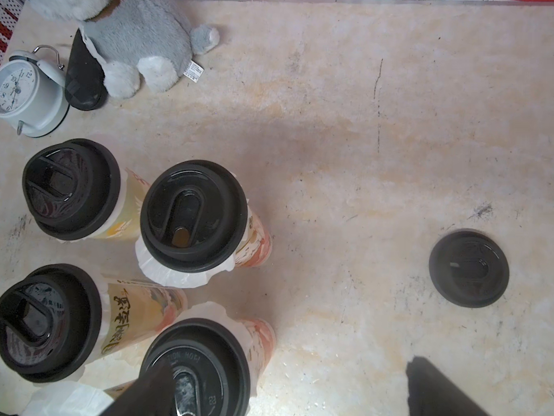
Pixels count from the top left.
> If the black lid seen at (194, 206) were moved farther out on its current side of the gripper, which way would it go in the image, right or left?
Left
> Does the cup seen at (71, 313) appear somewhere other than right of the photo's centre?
Yes
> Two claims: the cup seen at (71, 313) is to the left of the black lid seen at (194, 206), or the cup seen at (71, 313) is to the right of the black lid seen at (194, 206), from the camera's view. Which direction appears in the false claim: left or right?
Right
